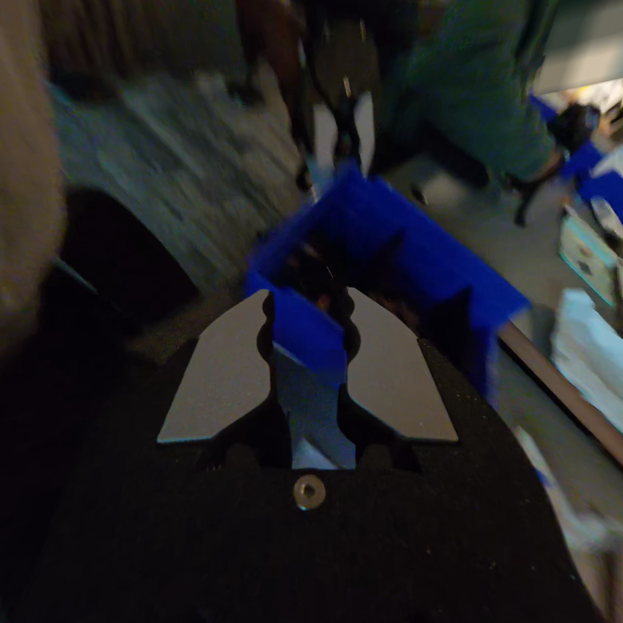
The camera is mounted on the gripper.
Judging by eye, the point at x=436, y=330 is 342 mm from the camera.
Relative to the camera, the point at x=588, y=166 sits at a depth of 947 mm.
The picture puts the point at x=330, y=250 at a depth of 351 mm.
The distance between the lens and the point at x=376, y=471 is 53 mm.
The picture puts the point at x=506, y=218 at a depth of 572 mm.
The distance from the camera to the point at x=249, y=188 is 1284 mm.
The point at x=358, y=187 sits 313 mm from the camera.
